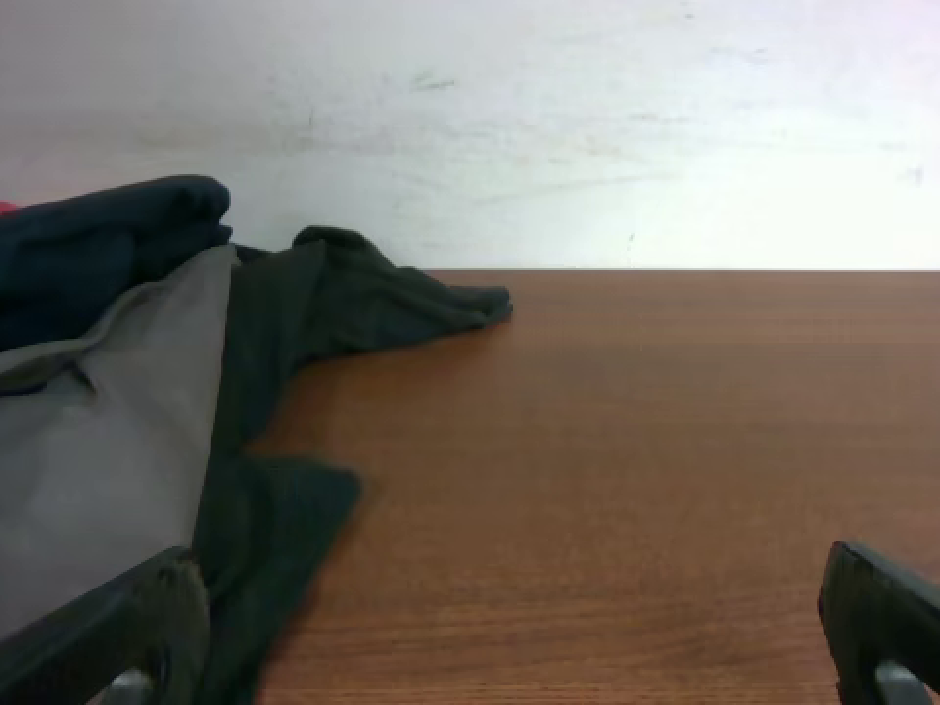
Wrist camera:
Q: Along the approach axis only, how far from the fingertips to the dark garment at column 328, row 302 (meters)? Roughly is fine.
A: 0.35 m.
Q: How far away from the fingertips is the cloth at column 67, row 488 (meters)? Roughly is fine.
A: 0.22 m.
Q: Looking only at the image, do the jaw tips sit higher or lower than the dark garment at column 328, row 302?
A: Lower.
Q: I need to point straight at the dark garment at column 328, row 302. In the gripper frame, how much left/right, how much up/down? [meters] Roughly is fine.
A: Left by 0.13 m, down by 0.09 m.
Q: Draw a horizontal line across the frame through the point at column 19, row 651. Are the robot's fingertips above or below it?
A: Above.
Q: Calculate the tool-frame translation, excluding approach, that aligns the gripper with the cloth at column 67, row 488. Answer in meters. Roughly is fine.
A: Left by 0.17 m, down by 0.08 m.
